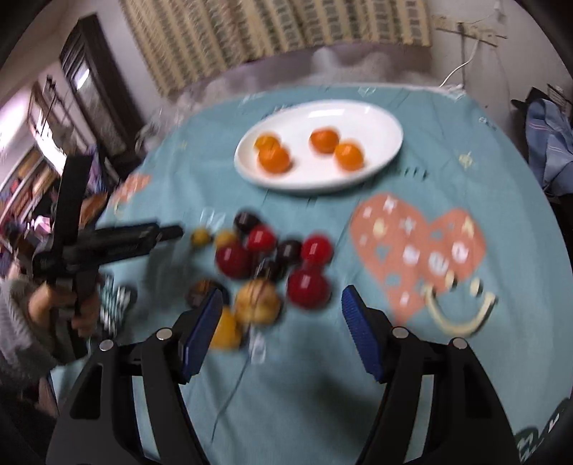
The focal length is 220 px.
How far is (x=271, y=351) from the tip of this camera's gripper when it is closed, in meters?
0.077

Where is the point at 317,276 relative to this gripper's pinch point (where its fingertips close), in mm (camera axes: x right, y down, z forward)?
(25, -3, 40)

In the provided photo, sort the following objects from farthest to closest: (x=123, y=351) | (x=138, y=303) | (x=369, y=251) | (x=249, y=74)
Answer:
(x=249, y=74)
(x=138, y=303)
(x=369, y=251)
(x=123, y=351)

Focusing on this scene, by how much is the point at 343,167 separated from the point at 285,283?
160 millimetres

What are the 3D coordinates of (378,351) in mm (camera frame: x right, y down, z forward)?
(34, 42, 66)

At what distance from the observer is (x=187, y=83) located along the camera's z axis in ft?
2.982

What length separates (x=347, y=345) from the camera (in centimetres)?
15.3

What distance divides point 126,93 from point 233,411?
1.822m

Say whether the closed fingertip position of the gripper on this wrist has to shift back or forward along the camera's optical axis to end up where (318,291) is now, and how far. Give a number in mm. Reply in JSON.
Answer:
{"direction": "forward", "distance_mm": 35}

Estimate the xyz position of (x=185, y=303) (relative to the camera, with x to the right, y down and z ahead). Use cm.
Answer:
(-11.0, 7.8, 21.9)

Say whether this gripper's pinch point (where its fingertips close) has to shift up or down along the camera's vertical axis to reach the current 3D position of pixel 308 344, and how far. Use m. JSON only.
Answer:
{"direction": "down", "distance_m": 0.054}

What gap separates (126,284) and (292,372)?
10.66 inches

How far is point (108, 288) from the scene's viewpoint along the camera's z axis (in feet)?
0.881

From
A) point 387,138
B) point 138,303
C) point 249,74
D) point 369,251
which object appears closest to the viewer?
point 369,251

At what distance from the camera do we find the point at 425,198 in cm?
20.9

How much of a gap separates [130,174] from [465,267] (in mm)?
2023

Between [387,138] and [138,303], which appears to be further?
[387,138]

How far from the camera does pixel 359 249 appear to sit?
0.202m

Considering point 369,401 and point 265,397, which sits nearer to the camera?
point 369,401

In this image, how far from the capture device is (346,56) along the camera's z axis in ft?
2.361

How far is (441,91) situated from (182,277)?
2.194ft

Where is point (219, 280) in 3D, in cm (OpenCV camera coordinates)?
(-6.9, 5.1, 22.6)

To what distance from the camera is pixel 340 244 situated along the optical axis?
212 millimetres

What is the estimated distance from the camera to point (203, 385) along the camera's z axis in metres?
0.156

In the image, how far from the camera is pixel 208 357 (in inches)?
6.93

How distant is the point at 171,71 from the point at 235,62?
427 mm
